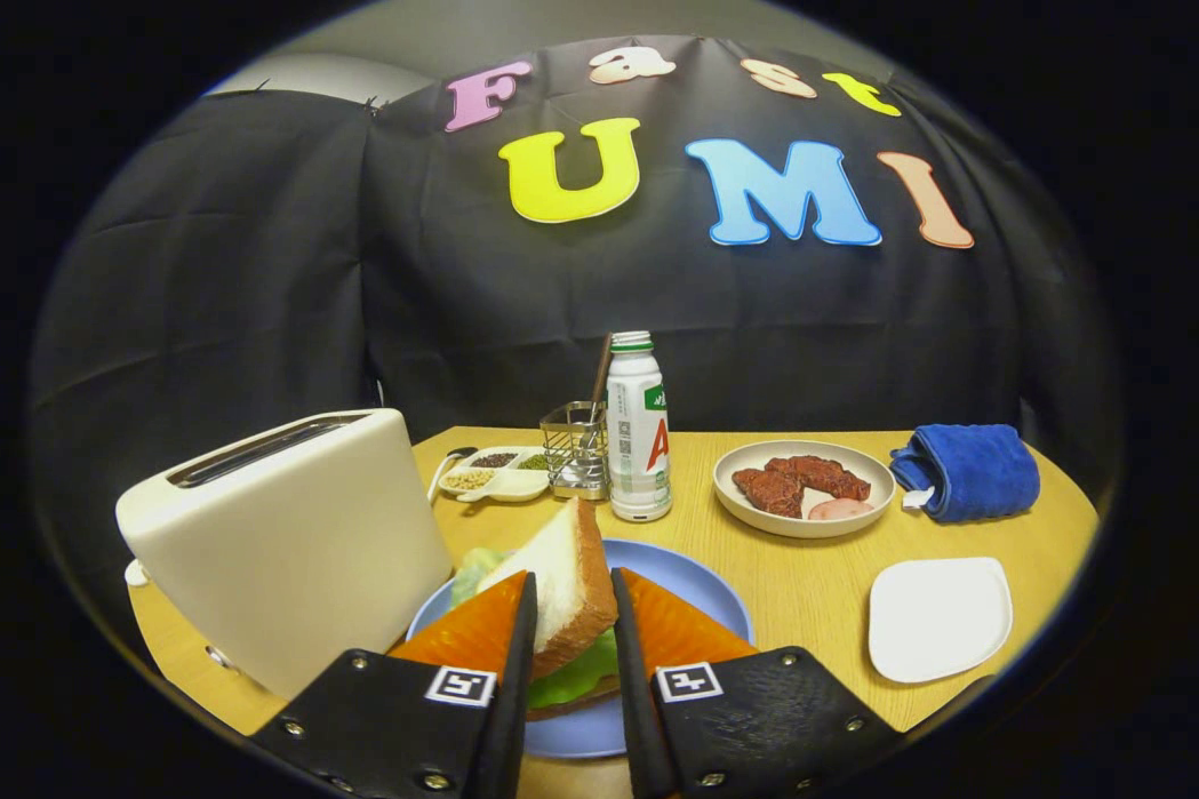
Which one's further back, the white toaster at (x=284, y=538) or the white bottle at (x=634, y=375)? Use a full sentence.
Between the white toaster at (x=284, y=538) and the white bottle at (x=634, y=375), the more distant from the lens is the white bottle.
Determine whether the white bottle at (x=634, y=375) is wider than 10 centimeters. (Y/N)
N
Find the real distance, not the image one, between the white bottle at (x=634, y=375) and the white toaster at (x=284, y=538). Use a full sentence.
The real-world distance between the white bottle at (x=634, y=375) and the white toaster at (x=284, y=538) is approximately 30.1 centimeters.
